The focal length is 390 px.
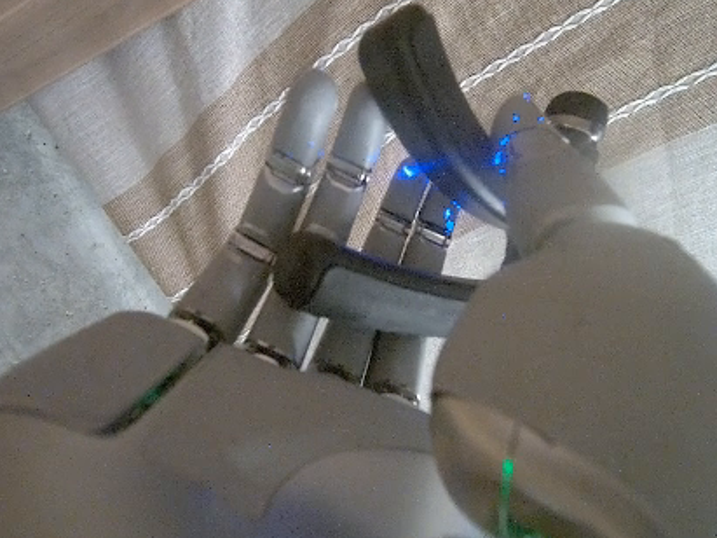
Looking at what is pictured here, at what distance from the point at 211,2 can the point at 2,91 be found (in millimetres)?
257

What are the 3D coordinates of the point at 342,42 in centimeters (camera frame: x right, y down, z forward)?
(-1.8, -24.0, 45.6)

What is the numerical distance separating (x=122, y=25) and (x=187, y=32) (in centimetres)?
6.8

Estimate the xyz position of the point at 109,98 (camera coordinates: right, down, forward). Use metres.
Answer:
(-0.329, -0.207, 0.524)

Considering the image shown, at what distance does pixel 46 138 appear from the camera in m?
0.562

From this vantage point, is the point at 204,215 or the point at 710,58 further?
the point at 204,215

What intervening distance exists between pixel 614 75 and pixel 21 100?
28.06 inches

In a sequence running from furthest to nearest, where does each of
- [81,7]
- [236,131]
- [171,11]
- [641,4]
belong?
1. [236,131]
2. [171,11]
3. [641,4]
4. [81,7]

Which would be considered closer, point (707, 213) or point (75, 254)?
point (707, 213)

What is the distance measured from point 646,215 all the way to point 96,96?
0.719 meters

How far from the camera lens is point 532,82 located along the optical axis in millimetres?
444

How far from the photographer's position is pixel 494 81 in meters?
0.450

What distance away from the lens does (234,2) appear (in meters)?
0.456

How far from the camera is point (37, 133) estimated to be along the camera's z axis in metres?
0.560

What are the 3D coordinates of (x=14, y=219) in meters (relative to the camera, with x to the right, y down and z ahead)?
(-0.450, -0.060, 0.518)

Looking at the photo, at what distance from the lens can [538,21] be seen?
0.421m

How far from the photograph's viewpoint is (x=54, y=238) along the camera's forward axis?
0.558 m

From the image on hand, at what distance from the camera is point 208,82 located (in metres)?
0.491

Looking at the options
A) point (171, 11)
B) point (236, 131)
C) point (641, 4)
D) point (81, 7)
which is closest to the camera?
point (81, 7)

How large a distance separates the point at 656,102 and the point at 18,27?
625mm

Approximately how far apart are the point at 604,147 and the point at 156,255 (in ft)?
2.094

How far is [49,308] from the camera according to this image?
527mm
